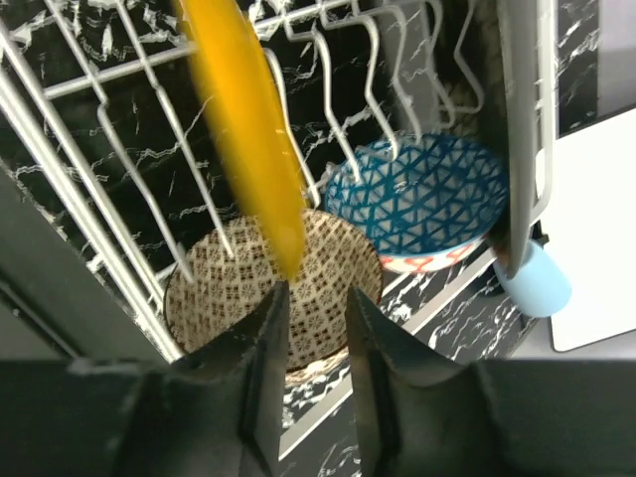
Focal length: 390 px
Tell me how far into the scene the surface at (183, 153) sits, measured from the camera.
About 9.7 inches.
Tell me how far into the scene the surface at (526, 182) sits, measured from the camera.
About 7.0 inches.
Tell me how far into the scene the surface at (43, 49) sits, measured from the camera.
About 7.6 inches.
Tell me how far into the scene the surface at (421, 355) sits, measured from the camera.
About 3.2 inches.
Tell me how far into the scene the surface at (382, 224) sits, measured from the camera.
About 11.8 inches.
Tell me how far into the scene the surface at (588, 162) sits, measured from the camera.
About 18.5 inches.
